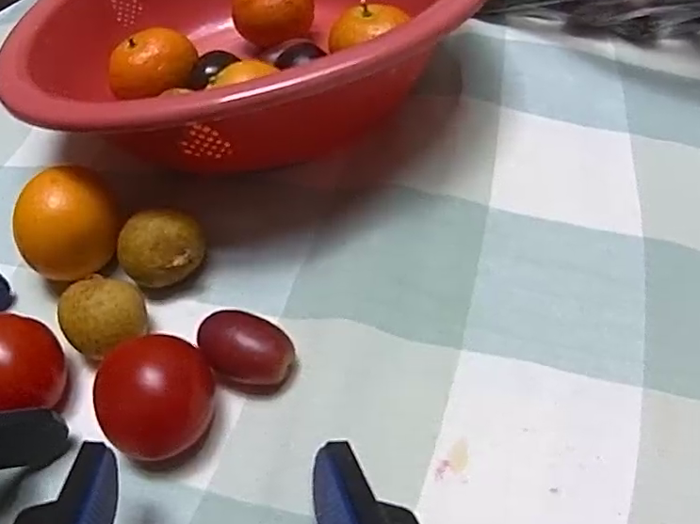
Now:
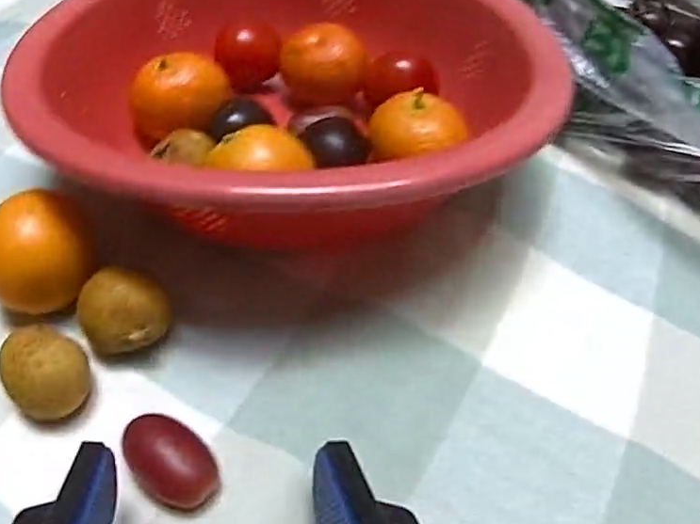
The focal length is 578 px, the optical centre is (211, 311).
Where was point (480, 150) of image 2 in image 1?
[424, 22]
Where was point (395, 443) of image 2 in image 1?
[439, 288]
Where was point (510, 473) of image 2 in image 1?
[548, 287]
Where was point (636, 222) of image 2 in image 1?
[591, 66]
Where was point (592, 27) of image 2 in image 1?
out of view
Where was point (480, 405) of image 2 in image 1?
[504, 240]
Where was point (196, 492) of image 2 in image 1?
[276, 368]
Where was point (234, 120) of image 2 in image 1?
[208, 72]
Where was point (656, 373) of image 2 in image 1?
[649, 178]
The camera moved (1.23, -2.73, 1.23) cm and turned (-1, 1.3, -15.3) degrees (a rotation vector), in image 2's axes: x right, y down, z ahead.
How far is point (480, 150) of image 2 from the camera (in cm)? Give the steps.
Same point in image 1: (424, 22)
Lens distortion: too large to triangulate
Estimated depth: about 12.6 cm
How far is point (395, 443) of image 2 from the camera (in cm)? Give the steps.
Same point in image 1: (439, 288)
Lens distortion: too large to triangulate
Estimated depth: about 14.5 cm
